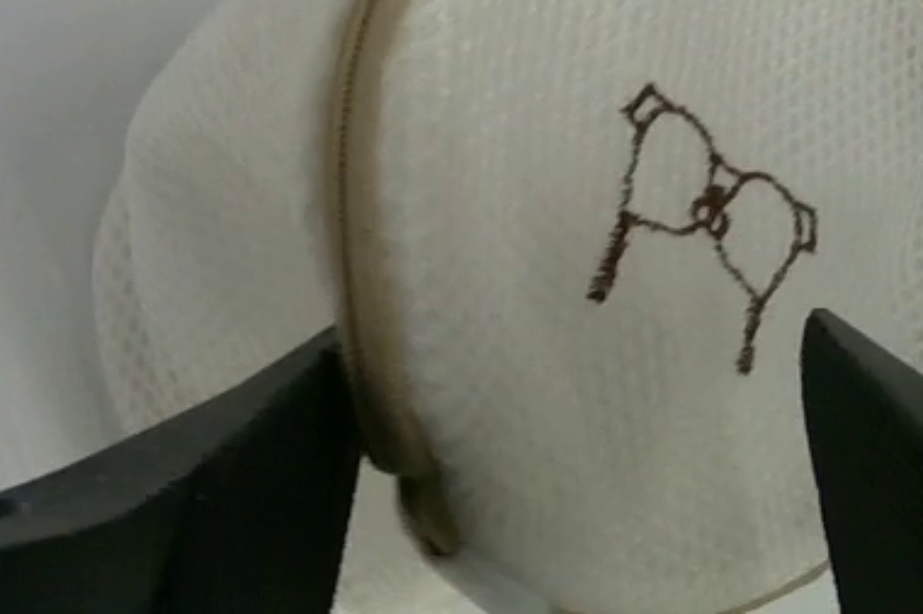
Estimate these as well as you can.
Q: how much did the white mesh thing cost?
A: can't tell from a photo
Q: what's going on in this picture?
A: two dark gripper fingers are reaching toward a white mesh fabric item with a beige zipper and a brown stitched design on it.
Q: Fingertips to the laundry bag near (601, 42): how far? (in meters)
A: 0.046 metres
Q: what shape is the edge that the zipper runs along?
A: it's curved, like part of a circle.
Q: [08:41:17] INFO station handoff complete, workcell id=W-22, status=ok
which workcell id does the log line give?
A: the workcell id is W-22.
